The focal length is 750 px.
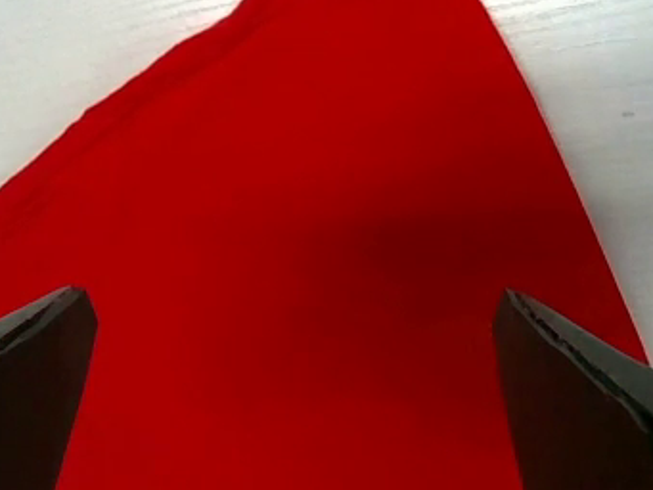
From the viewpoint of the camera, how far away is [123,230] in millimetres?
284

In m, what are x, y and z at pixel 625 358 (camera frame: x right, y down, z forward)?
(0.043, 0.016, 0.108)

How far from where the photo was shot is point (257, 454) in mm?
298

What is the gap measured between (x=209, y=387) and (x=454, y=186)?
124 millimetres

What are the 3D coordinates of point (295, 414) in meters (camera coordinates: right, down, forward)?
(-0.012, 0.065, 0.290)

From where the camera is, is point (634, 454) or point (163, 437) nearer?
point (634, 454)

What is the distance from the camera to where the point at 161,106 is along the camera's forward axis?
0.267m

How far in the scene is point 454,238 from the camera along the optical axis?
0.258 metres

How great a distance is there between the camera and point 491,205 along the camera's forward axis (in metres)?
0.252

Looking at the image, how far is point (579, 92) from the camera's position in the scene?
0.775ft

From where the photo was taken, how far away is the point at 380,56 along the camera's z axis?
0.247 metres

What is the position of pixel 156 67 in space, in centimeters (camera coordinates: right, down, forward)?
(-6.1, -6.3, 26.5)

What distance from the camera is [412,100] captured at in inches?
9.78

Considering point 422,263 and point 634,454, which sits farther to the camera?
point 422,263

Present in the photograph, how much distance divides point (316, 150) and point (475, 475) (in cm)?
13.4

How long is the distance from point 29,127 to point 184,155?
0.064 m

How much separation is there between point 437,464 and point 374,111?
13.3 centimetres

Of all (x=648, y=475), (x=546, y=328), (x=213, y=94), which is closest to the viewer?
(x=648, y=475)

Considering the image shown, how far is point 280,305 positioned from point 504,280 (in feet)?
0.268

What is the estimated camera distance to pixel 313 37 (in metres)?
0.250

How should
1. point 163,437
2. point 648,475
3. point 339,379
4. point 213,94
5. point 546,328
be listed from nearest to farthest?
point 648,475
point 546,328
point 213,94
point 339,379
point 163,437

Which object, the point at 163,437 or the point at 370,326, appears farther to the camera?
the point at 163,437
